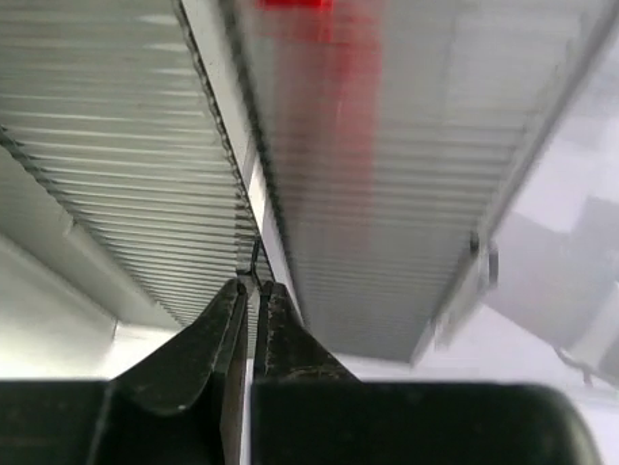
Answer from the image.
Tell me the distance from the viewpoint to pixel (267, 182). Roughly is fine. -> about 5 inches
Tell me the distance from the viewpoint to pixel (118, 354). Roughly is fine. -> about 11 inches
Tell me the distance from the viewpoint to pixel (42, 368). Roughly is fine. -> about 9 inches
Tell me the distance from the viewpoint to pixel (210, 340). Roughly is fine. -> about 4 inches
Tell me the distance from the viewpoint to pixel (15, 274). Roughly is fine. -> about 8 inches
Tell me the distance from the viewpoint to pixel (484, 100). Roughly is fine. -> about 4 inches
